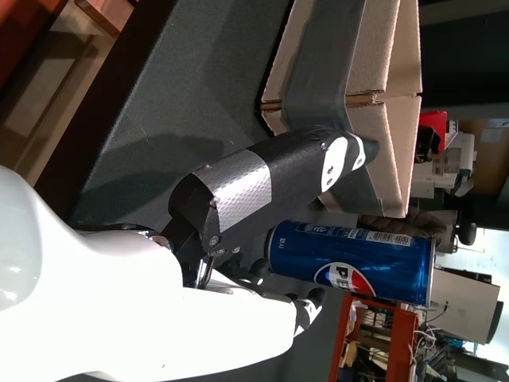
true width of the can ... 4.8 cm
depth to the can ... 23.1 cm
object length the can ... 12.7 cm
